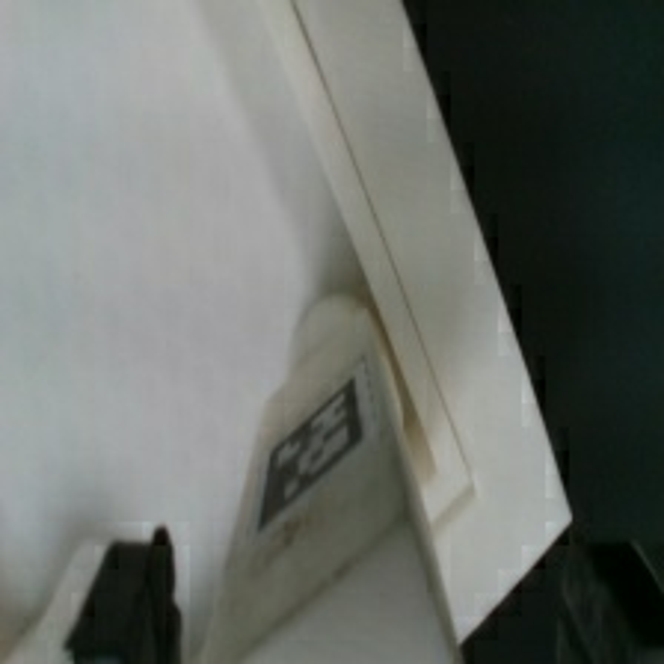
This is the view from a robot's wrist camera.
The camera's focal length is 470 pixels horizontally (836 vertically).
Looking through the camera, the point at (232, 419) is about 14.7 cm away.
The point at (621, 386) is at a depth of 15.1 cm.
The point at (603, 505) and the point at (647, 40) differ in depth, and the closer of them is the point at (647, 40).
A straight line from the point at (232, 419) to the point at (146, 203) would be 4.4 cm long.
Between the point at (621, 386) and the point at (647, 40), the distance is 6.0 cm.
